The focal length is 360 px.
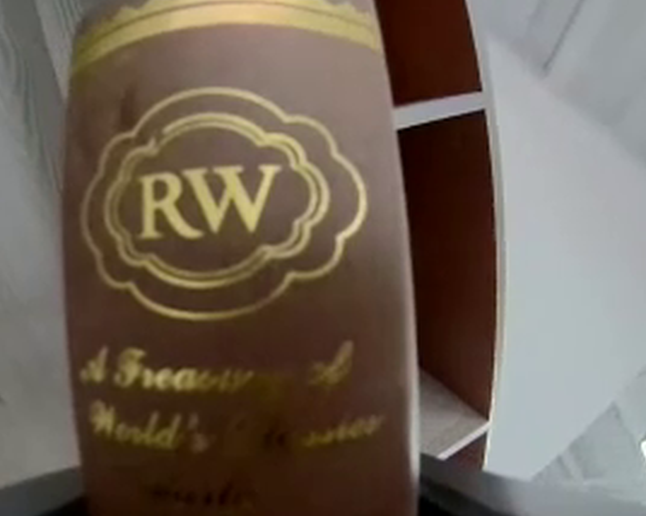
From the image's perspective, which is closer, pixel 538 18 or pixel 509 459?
pixel 509 459

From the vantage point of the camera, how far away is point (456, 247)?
0.32 metres

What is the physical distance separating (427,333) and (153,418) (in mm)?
385

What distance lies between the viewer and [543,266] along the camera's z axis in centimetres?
88.7

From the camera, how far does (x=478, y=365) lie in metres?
0.34

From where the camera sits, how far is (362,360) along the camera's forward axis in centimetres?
6.2

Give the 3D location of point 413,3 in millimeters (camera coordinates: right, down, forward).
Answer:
(74, -193, 250)

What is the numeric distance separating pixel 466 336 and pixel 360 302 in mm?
321

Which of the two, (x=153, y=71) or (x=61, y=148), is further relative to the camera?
(x=61, y=148)

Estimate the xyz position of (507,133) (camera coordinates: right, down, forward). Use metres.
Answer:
(0.630, -0.418, 1.175)

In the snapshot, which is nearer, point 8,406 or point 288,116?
point 288,116

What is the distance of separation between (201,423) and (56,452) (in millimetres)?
376

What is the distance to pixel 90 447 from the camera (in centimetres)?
5.4

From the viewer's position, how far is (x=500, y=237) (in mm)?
278

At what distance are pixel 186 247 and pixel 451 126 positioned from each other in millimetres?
268

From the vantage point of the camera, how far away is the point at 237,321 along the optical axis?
2.07 inches

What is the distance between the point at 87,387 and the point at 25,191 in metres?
0.27

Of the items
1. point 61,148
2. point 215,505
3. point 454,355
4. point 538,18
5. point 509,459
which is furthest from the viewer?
point 538,18

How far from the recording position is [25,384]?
253 millimetres

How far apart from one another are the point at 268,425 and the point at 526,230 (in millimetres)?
1054

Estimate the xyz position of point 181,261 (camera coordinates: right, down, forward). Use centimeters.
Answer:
(-2.1, 0.0, 5.2)

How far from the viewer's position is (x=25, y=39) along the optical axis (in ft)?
0.64

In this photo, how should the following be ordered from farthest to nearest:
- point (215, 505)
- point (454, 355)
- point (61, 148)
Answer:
point (454, 355) → point (61, 148) → point (215, 505)
